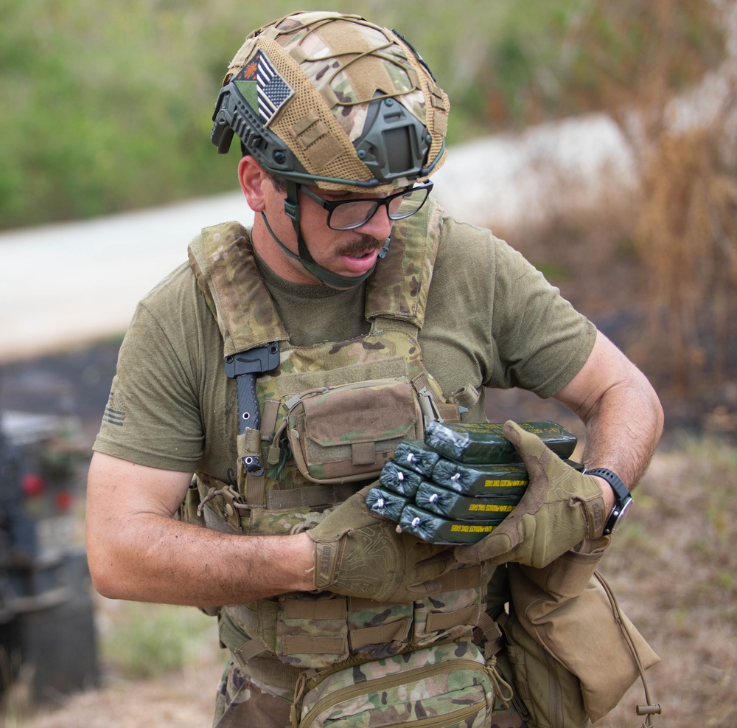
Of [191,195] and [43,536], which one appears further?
[191,195]

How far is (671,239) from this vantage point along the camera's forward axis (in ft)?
21.0

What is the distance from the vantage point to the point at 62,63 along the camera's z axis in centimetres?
1784

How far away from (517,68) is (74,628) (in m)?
17.2

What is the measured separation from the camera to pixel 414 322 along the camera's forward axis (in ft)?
7.22

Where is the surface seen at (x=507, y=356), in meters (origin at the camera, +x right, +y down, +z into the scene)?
(0.33, -0.02, 2.33)

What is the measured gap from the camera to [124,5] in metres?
21.0

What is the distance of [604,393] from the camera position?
2.34 metres

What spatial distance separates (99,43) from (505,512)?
19.2 metres

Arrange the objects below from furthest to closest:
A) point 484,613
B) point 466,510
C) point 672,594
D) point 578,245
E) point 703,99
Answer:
1. point 578,245
2. point 703,99
3. point 672,594
4. point 484,613
5. point 466,510

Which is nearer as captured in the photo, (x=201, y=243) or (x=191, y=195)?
(x=201, y=243)

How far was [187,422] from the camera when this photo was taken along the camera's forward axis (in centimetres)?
215

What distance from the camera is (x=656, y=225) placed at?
6.44m

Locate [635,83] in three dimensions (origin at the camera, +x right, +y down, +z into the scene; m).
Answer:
(2.32, -2.43, 8.51)

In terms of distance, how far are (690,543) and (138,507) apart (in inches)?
124

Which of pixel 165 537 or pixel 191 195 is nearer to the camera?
pixel 165 537

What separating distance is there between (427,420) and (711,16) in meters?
6.18

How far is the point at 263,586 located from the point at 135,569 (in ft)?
0.93

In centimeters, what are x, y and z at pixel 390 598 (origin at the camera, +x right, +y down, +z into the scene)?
(5, 49, 206)

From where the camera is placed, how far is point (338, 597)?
2.13 meters

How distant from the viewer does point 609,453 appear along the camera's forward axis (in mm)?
2242

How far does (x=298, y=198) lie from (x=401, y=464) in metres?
0.61

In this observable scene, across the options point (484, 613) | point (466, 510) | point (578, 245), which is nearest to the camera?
point (466, 510)
